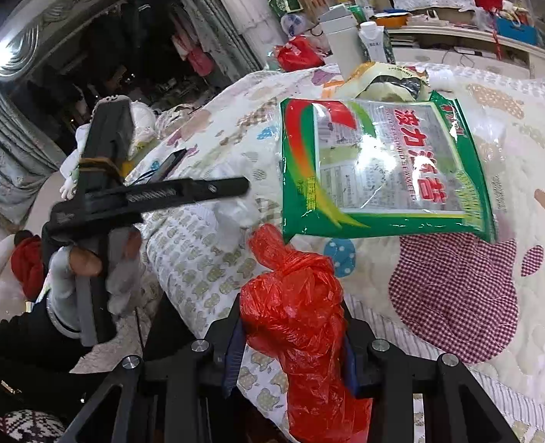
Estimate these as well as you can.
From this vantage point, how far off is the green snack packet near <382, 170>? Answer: 4.9 in
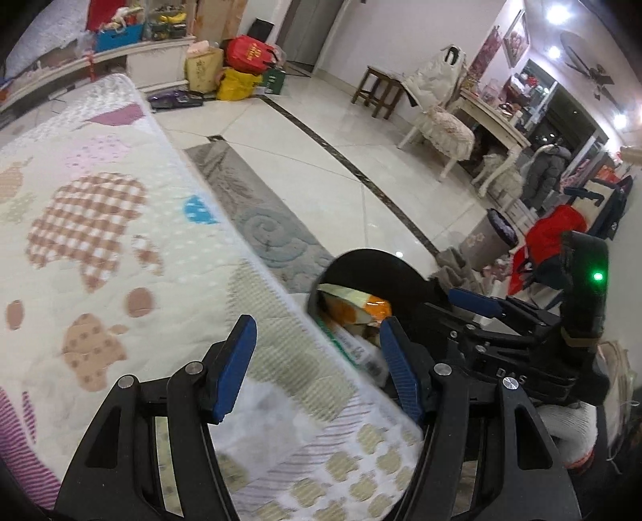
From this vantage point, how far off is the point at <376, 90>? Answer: 82.8 in
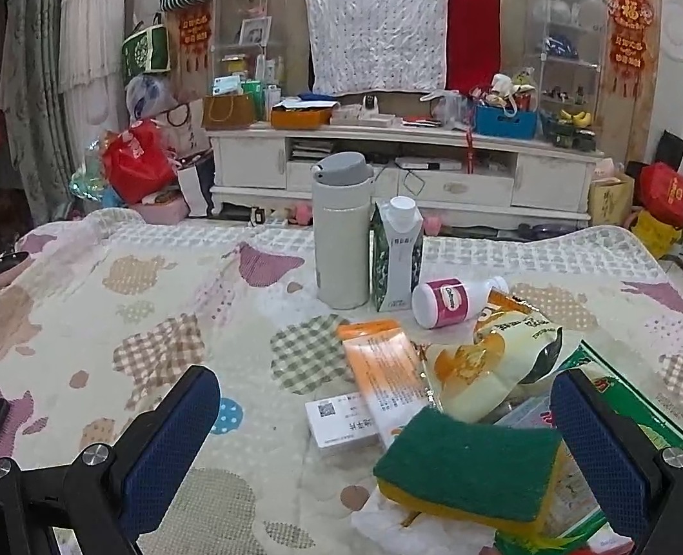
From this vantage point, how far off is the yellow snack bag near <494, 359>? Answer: 9.4 in
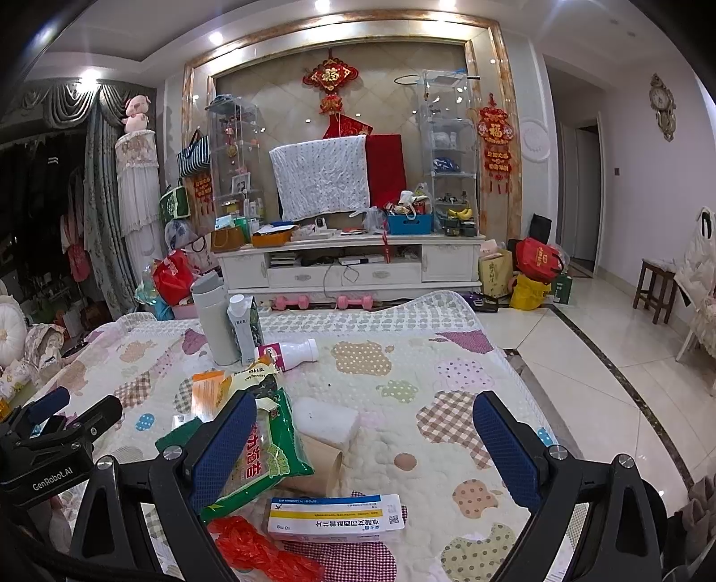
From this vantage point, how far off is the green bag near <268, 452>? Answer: 8.1 in
